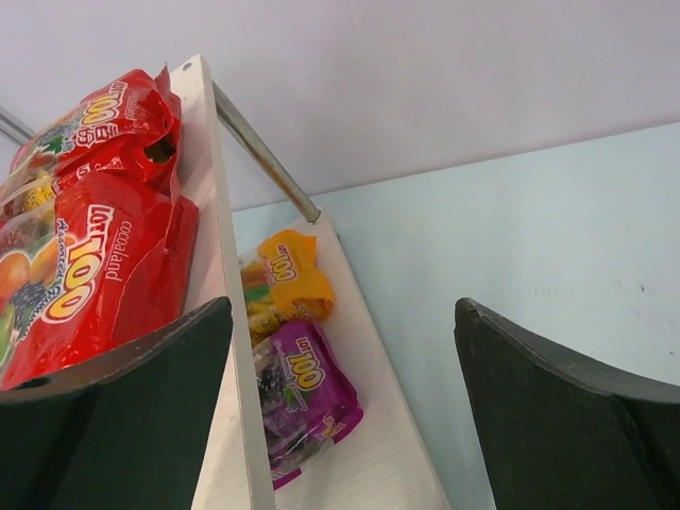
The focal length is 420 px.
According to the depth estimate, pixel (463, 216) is 61.8 centimetres from the camera.
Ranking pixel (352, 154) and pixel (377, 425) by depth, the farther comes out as pixel (352, 154).
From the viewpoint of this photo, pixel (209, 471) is 17.0 centimetres away.
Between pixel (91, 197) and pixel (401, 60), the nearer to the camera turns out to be pixel (91, 197).
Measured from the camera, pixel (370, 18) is 49.9 centimetres away.
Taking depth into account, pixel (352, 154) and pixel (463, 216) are 21.6 centimetres apart.
